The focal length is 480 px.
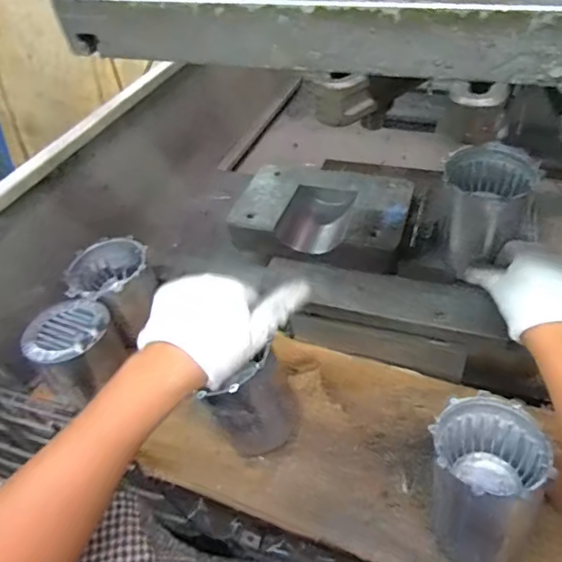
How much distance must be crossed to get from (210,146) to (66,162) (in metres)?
0.34

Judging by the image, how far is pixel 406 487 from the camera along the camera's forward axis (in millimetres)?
495

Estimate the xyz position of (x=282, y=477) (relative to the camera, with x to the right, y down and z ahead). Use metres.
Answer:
(0.004, 0.202, 0.525)

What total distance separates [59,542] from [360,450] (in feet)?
0.96

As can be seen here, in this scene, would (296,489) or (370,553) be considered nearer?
(370,553)

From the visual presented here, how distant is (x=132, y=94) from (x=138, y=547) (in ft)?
1.82

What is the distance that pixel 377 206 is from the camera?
58.0cm

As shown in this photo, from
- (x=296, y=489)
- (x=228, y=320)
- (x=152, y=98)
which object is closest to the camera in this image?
(x=228, y=320)

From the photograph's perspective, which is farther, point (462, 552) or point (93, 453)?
point (462, 552)

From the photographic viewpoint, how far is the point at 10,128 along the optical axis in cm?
190.6

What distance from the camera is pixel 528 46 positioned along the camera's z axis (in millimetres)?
224

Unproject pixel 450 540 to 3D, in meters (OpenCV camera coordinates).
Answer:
(0.148, 0.221, 0.424)

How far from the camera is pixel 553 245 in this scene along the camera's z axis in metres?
0.61

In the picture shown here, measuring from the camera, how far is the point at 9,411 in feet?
1.97

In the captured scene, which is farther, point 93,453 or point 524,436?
point 524,436

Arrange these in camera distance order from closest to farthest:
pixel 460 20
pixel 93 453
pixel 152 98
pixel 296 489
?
1. pixel 460 20
2. pixel 93 453
3. pixel 296 489
4. pixel 152 98

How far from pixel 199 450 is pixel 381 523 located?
0.671 feet

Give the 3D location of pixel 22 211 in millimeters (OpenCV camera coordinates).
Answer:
(-297, -85, 585)

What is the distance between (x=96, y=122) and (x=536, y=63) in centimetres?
56.1

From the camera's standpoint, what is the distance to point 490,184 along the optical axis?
19.77 inches

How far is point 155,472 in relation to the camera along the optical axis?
0.55 metres

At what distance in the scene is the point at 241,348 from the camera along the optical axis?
0.40 metres

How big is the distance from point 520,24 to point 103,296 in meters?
0.51
